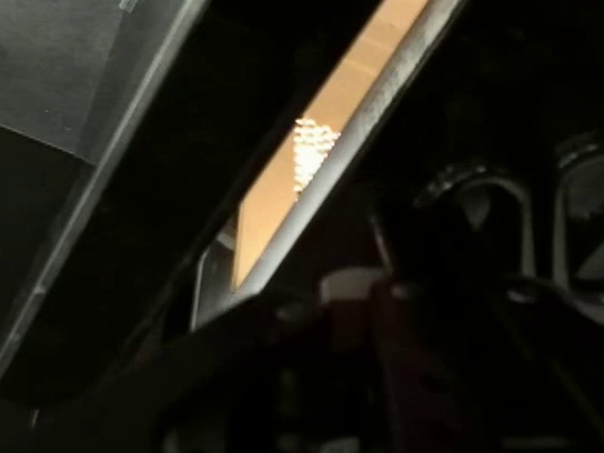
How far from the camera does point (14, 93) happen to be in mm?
540

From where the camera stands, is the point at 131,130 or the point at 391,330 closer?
the point at 391,330

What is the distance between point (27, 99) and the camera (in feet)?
1.78

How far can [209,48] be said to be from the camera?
0.16 m

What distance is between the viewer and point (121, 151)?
175 mm

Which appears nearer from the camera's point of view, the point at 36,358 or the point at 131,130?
the point at 131,130

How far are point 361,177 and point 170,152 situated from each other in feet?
0.14

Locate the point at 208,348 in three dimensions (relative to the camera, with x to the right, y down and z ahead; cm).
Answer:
(-1.3, 1.6, 11.2)

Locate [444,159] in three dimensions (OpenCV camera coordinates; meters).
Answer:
(0.030, -0.014, 0.174)

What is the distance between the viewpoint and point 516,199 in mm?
174

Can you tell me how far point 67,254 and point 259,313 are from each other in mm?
92

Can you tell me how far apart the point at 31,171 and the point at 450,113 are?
0.43m

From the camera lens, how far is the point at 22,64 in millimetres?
526

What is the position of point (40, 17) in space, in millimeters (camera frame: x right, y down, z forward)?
(-165, -132, 502)

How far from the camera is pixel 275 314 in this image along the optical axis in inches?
4.69

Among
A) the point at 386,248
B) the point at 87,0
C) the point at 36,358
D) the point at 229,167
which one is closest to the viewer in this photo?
the point at 386,248

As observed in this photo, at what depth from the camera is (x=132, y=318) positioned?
8.35 inches

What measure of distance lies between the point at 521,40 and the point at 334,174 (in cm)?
5.0

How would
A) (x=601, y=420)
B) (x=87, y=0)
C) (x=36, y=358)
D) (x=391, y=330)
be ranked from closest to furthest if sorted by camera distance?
1. (x=601, y=420)
2. (x=391, y=330)
3. (x=36, y=358)
4. (x=87, y=0)

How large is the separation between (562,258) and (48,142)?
459mm

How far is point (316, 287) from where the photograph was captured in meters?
0.20

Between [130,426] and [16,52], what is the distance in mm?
475
